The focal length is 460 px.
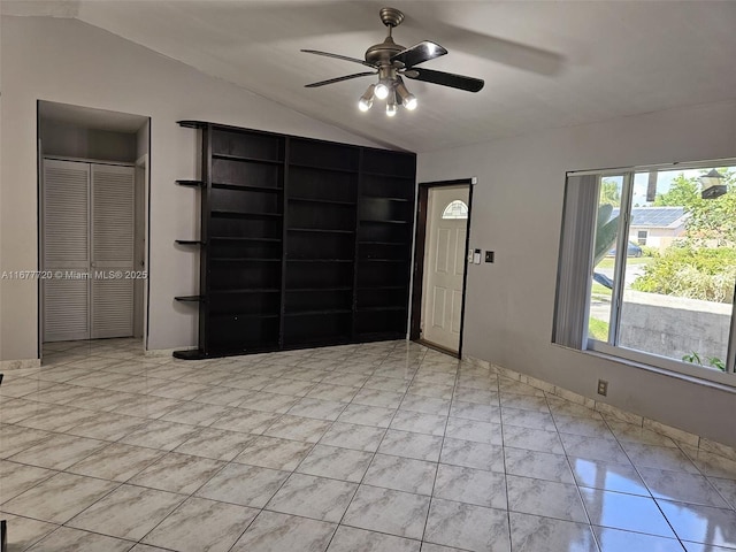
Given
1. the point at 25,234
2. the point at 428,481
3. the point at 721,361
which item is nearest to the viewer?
the point at 428,481

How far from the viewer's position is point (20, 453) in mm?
2713

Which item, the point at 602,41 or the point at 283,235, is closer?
the point at 602,41

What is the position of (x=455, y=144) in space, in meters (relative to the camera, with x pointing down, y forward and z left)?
(-1.49, 5.16, -1.00)

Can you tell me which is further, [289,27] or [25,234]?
[25,234]

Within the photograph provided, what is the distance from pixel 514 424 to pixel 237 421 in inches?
81.3

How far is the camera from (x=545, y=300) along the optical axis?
4.22 meters

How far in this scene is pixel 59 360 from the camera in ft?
15.0

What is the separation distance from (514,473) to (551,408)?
1.25 m

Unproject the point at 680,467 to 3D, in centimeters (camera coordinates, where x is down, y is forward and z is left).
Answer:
(121, 289, -198)

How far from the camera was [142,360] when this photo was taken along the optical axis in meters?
4.68

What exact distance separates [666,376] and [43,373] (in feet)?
17.1

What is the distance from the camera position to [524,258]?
441 centimetres

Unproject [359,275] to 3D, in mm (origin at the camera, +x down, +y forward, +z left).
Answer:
(-7, 5852, 111)

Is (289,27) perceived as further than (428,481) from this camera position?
Yes

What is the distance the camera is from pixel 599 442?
322 cm

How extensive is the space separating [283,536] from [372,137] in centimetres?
451

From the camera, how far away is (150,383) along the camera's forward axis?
4.02 m

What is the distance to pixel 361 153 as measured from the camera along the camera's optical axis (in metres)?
5.60

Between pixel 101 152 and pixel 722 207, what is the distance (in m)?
6.03

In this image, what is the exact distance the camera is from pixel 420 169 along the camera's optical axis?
5.85 meters

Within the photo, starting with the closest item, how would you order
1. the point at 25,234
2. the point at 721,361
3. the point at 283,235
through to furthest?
the point at 721,361 < the point at 25,234 < the point at 283,235

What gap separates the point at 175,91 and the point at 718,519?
5404mm
